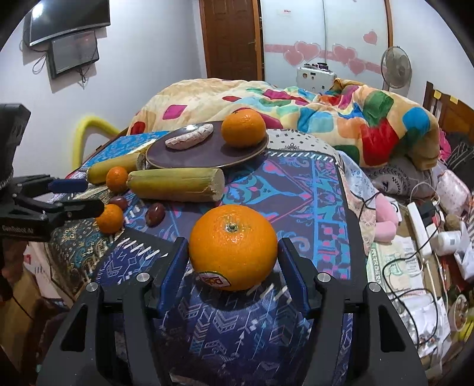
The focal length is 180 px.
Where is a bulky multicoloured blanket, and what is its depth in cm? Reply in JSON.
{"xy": [371, 123], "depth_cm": 44.9}
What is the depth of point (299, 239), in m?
0.15
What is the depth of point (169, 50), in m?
1.55
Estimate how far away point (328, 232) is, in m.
0.15
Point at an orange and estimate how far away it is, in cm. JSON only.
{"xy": [233, 241], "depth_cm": 9.8}
